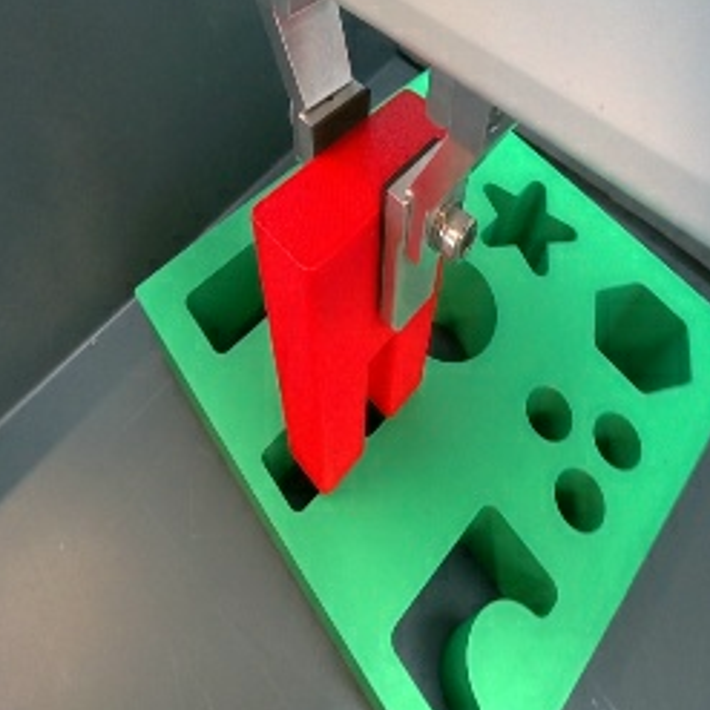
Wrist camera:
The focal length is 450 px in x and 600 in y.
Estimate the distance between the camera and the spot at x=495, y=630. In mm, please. 174 millimeters
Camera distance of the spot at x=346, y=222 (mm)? 121 millimeters
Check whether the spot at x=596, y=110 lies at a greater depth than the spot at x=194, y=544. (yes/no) no
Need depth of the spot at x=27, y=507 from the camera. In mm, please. 228 millimeters
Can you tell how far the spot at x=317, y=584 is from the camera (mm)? 177 millimeters
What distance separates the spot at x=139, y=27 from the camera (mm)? 237 millimeters
